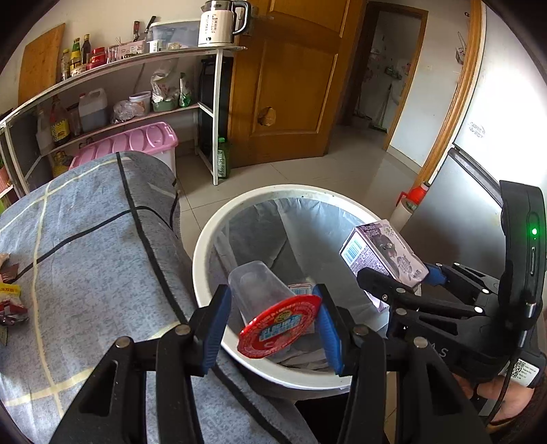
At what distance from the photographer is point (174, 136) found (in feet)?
2.52

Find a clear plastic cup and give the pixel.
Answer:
[262, 290]

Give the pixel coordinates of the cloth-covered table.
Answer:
(85, 256)

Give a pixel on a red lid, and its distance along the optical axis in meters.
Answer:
(280,328), 0.091 meters

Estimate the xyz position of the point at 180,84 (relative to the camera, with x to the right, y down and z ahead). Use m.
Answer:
(-0.464, -0.773, 0.806)

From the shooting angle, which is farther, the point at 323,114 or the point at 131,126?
the point at 323,114

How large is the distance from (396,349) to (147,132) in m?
1.12

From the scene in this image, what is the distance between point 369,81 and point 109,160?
325.4cm

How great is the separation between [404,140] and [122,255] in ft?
8.37

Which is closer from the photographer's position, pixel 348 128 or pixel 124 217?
pixel 124 217

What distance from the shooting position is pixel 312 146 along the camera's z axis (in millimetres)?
1395

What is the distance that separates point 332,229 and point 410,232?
0.48 m

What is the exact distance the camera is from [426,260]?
0.54 metres

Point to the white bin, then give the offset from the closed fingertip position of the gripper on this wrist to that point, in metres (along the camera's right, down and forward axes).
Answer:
[205,239], offset (-0.062, -0.030, 0.065)

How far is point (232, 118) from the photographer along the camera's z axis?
3.240ft

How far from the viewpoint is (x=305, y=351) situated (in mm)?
254

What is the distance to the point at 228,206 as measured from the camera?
0.762 feet

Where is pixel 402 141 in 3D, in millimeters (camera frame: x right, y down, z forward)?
(1475, -1046, 1837)

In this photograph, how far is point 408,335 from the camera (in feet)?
0.29

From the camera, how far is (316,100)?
44.24 inches

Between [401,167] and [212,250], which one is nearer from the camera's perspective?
[212,250]
